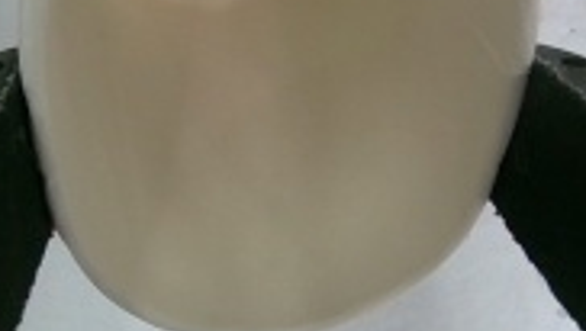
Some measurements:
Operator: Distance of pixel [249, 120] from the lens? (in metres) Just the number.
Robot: 0.146
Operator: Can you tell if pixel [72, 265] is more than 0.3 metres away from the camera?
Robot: no
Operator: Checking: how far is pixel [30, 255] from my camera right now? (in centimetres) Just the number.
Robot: 9.1
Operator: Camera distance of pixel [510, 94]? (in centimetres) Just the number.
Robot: 10.6
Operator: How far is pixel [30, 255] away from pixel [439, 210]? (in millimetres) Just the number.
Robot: 64
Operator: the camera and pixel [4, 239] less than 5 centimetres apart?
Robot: no
